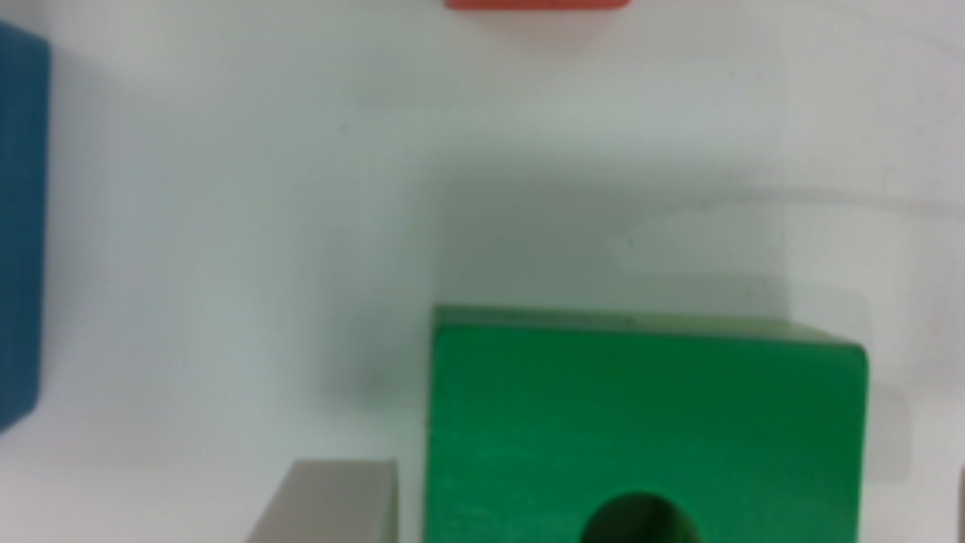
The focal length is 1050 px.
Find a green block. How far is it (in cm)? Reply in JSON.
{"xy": [643, 469], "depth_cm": 13.8}
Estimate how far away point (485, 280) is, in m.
0.17
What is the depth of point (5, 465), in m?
0.17
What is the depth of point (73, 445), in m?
0.17
